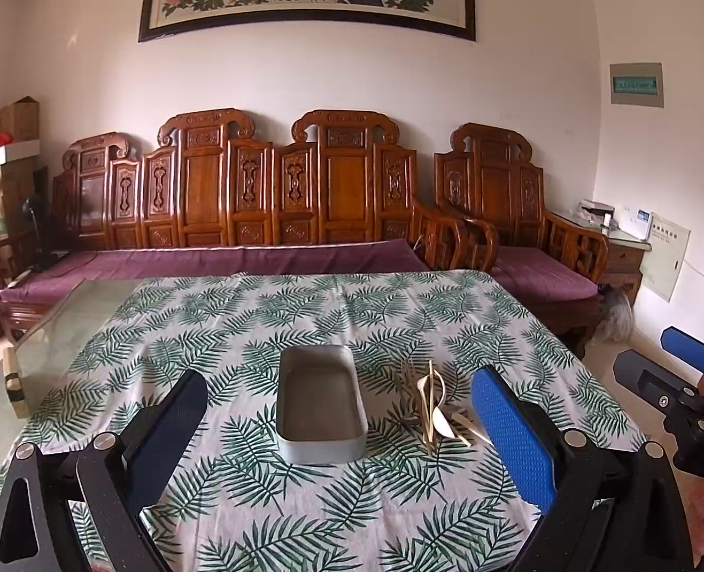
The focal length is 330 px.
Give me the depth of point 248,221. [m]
1.51 m

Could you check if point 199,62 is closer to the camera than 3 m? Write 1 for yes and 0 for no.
1

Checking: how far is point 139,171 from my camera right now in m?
1.38 m

